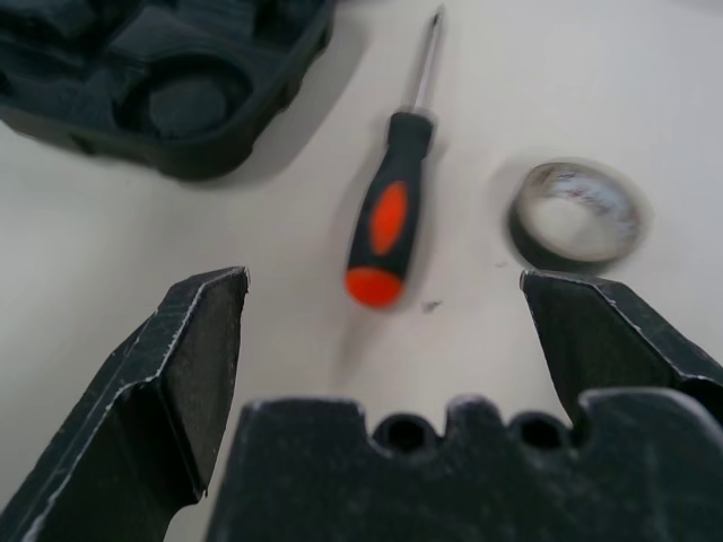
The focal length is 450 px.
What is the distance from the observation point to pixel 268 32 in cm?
21.1

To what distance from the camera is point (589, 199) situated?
0.182 meters

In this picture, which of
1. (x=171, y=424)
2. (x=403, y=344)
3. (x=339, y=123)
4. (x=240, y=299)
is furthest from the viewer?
(x=339, y=123)

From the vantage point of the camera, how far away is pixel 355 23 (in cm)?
23.3

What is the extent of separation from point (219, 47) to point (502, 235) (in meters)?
0.146

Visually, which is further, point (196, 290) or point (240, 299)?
point (240, 299)

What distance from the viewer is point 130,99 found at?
0.188 m

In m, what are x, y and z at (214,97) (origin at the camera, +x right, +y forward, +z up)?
(-0.061, 0.190, 0.073)

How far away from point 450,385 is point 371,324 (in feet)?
0.112

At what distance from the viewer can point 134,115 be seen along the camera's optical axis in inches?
7.34

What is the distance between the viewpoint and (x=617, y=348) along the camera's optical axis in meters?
0.071

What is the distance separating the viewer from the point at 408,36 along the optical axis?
0.753 ft

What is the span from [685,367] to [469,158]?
15.0 cm

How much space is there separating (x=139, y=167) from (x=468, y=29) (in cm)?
17.7

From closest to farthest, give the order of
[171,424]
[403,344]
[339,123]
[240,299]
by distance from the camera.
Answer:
[171,424] < [240,299] < [403,344] < [339,123]

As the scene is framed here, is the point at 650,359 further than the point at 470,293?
No

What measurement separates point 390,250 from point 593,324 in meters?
0.095

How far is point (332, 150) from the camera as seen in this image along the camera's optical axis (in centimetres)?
19.5

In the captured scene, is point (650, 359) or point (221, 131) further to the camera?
point (221, 131)

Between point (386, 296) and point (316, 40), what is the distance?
136 mm

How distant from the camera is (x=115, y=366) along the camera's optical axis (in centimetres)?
6.1

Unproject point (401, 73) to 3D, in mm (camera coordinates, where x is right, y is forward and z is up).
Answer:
(22, 217, 95)

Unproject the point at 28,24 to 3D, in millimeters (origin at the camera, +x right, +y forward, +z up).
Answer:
(-153, 206, 114)
